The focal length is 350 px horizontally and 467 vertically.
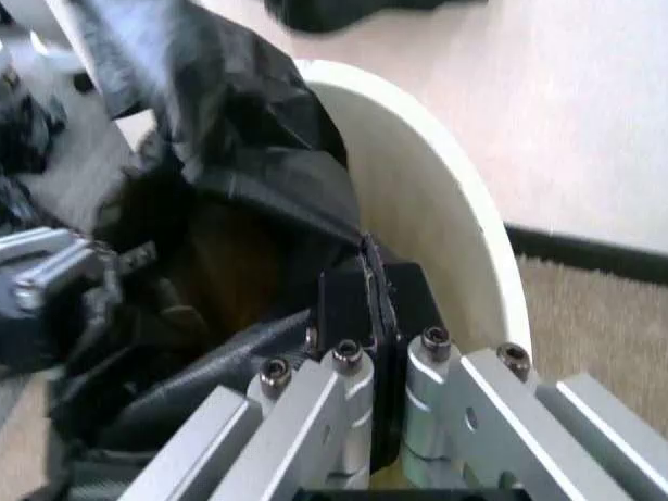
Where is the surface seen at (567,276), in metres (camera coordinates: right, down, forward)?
(0.397, 0.033, 0.603)

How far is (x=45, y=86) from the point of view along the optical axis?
109.0 cm

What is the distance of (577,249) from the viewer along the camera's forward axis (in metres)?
0.585

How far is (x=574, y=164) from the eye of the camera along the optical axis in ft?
1.604

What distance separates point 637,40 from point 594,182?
160mm

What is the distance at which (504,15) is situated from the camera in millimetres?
399

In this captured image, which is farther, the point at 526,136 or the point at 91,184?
the point at 91,184

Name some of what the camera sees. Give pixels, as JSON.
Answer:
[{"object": "bag", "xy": [242, 121]}]

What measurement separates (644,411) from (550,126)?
1.074 ft

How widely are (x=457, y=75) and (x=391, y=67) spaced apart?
0.285ft

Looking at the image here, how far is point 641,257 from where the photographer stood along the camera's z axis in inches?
21.77

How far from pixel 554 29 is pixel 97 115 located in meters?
1.107

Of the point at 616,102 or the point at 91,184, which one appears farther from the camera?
the point at 91,184

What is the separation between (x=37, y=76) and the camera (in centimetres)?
112.2

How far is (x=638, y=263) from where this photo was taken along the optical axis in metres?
0.562

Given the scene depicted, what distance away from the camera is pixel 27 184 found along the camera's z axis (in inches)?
34.53

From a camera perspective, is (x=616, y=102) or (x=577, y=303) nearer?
(x=616, y=102)

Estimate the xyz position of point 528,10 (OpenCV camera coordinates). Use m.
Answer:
(0.213, -0.197, 0.389)
